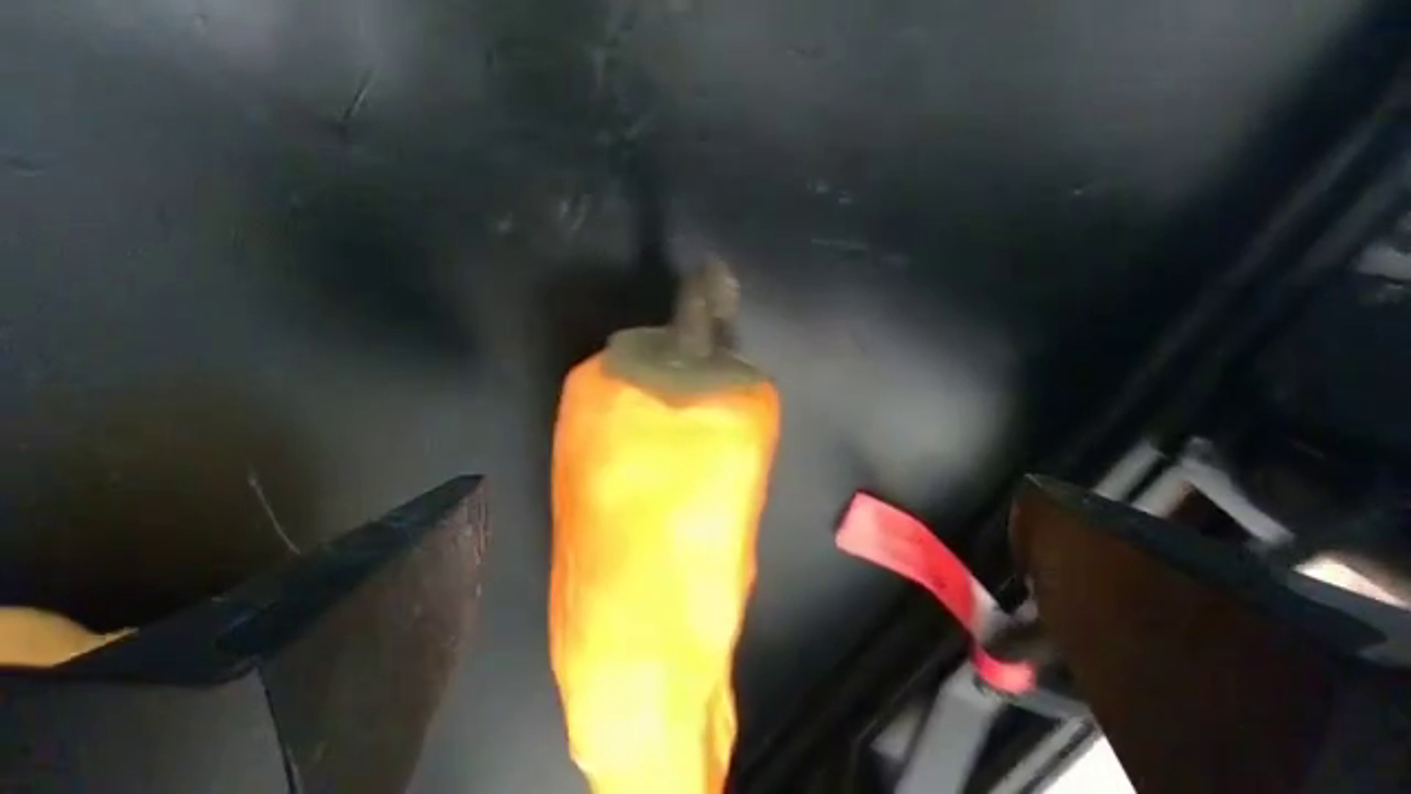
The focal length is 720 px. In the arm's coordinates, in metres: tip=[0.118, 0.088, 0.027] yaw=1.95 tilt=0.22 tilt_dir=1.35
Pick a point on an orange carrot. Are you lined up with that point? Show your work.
Orange carrot: pixel (658, 561)
Where the gripper would land: (758, 484)
Error right in the image ≈ -0.017 m
Error up in the image ≈ -0.012 m
Image right, in the arm's axes = (cos(yaw), sin(yaw)) = (cos(1.95), sin(1.95)) = (-0.370, 0.929)
Image up, in the arm's axes = (-sin(yaw), cos(yaw)) = (-0.929, -0.370)
Move = error right × image right + error up × image up = -0.017 × (-0.370, 0.929) + (-0.012) × (-0.929, -0.370) = (0.017, -0.011) m
Target = tip + move = (0.118, 0.088) + (0.017, -0.011) = (0.135, 0.077) m
Length of the move = √(0.017² + (-0.011)²) = 0.02025 m
Lined up (within 0.02 m)? 0.02025 ≥ 0.02, so no
